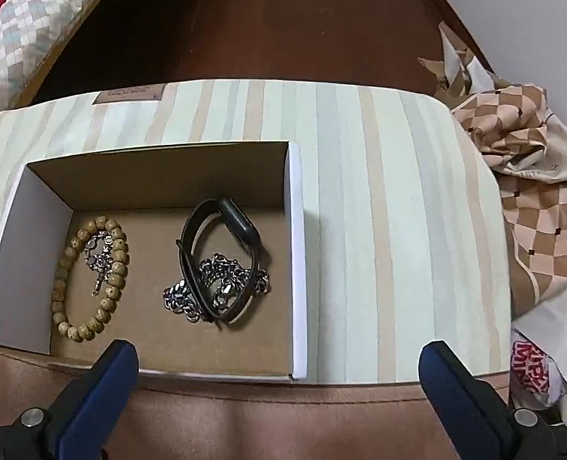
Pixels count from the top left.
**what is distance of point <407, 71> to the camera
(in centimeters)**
95.8

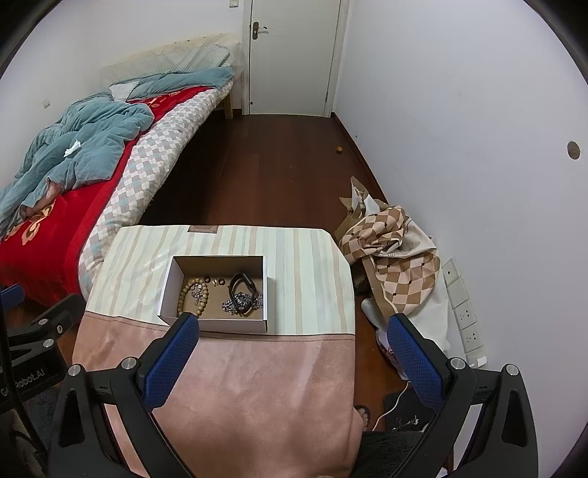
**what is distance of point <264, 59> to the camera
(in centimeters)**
153.4

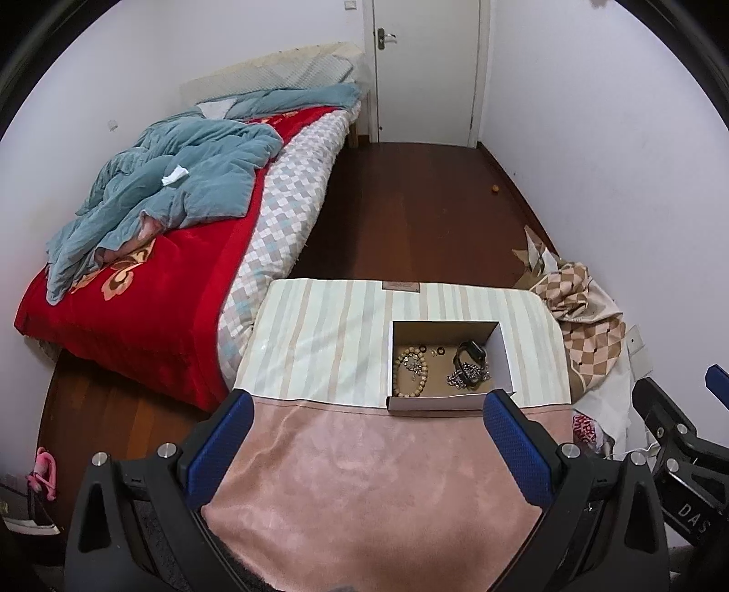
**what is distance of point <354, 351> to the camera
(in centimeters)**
45.9

